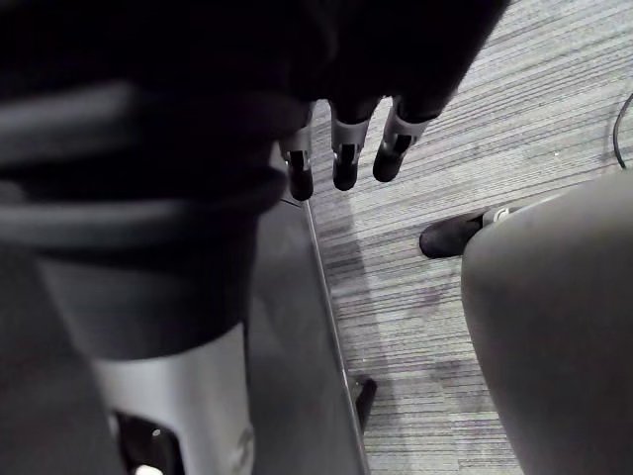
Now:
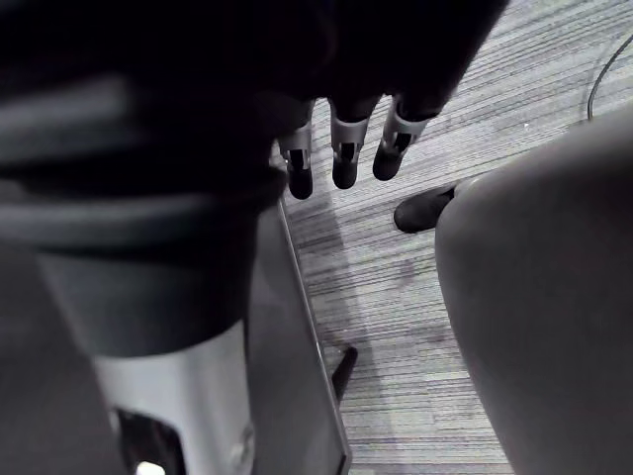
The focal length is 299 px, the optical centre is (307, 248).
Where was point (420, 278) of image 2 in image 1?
[446, 307]
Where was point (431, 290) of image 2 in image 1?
[457, 320]
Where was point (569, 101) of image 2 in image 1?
[599, 132]
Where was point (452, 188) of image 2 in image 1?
[481, 215]
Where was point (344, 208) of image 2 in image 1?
[367, 231]
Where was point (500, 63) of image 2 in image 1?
[529, 94]
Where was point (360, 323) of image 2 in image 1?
[380, 353]
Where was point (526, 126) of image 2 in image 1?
[556, 155]
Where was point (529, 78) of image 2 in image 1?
[558, 109]
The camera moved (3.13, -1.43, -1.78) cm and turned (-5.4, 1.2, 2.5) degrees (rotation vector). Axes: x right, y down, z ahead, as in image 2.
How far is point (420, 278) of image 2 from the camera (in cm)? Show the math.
Same point in image 1: (446, 307)
Lens distortion: small
Without the rotation = (446, 307) rotated by (5.4, -1.2, -2.5) degrees = (438, 272)
Disparity in x = 438 - 420 = 18 px
Pixels from centre = 438 - 307 = 131 px
Depth = (focal length * move right - pixels from centre * move ahead) / disparity = (299 * 3.13 - 131 * (-1.78)) / 18 = (935.87 - (-233.18)) / 18 = 1169.05 / 18 = 64.9 cm
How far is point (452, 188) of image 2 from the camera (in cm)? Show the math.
Same point in image 1: (481, 215)
Lens distortion: small
Without the rotation = (481, 215) rotated by (5.4, -1.2, -2.5) degrees = (473, 179)
Disparity in x = 473 - 452 = 21 px
Pixels from centre = 473 - 307 = 166 px
Depth = (focal length * move right - pixels from centre * move ahead) / disparity = (299 * 3.13 - 166 * (-1.78)) / 21 = (935.87 - (-295.48)) / 21 = 1231.35 / 21 = 58.6 cm
